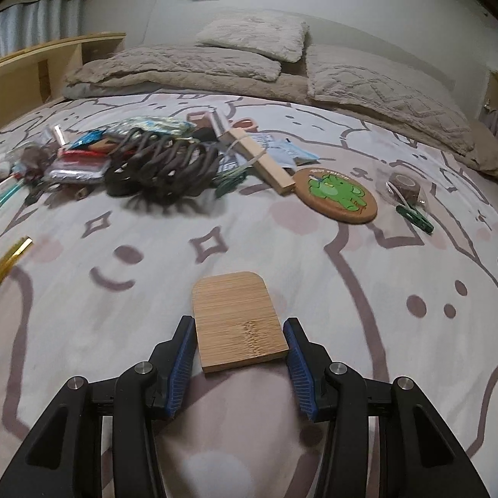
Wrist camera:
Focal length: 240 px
Between the wooden stick and the small bamboo board, the more distant from the lens is the wooden stick.
The green clip is at a depth of 8 inches.
The distance from the wooden stick @ (261, 161) to the brown tape roll @ (407, 186) is 7 inches.
